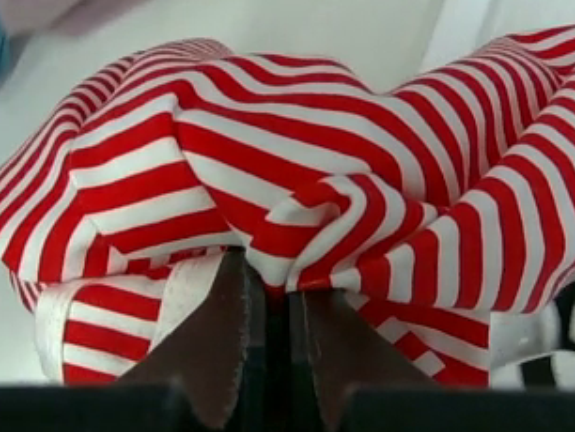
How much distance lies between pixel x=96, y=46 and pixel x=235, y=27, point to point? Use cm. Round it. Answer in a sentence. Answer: distance from pixel x=96, y=46 to pixel x=235, y=27 is roughly 10 cm
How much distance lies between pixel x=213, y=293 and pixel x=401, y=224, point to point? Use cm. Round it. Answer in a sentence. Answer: distance from pixel x=213, y=293 to pixel x=401, y=224 is roughly 3 cm
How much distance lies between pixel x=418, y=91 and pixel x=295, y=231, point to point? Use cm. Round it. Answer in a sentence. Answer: distance from pixel x=418, y=91 to pixel x=295, y=231 is roughly 4 cm
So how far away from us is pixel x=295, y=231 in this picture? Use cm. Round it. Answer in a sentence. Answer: The depth of pixel x=295, y=231 is 11 cm.
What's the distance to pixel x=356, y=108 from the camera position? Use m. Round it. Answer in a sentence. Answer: Pixel x=356, y=108 is at a depth of 0.13 m.
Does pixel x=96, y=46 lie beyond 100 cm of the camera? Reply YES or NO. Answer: NO.
